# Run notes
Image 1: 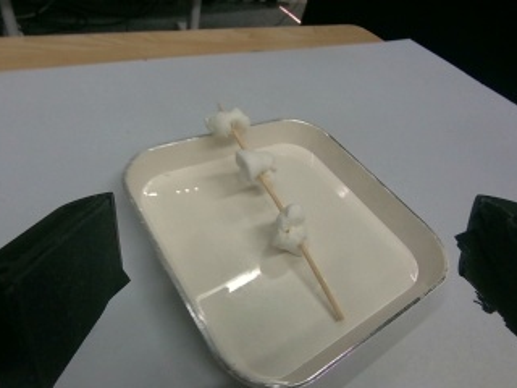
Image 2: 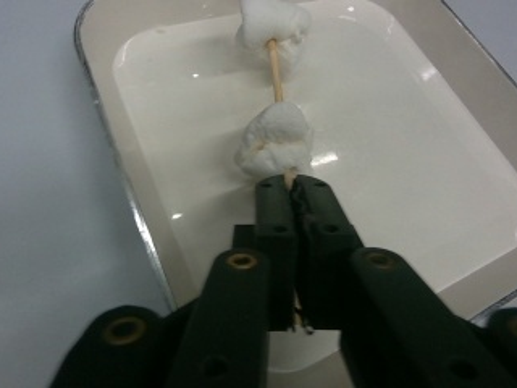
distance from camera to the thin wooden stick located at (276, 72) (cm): 11.5
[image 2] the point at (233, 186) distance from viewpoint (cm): 11.9
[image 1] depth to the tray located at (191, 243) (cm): 19.0
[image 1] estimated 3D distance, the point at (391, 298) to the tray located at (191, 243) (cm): 11.5
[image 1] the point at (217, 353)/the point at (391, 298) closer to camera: point at (217, 353)
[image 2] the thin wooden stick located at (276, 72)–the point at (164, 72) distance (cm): 4.7
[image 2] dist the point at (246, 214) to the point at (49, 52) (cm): 9.7
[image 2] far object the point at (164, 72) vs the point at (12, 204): point at (164, 72)
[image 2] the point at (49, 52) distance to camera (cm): 13.1
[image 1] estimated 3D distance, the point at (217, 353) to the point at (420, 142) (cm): 26.7
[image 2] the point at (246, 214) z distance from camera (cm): 11.5
